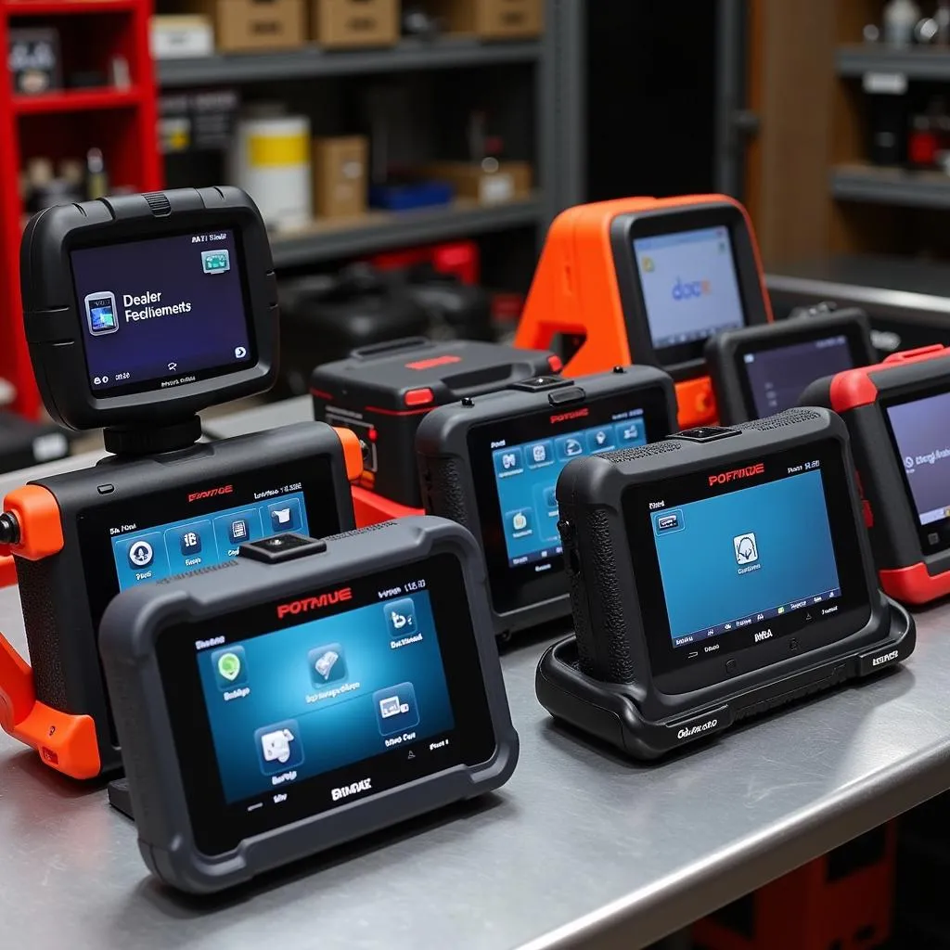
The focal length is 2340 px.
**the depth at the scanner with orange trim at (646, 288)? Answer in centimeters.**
236 cm

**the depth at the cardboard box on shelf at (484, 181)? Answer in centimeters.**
407 cm

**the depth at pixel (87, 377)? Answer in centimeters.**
184 cm

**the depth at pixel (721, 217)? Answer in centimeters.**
243 cm

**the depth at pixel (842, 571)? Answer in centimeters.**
198 cm

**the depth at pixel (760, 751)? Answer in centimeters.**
188 cm

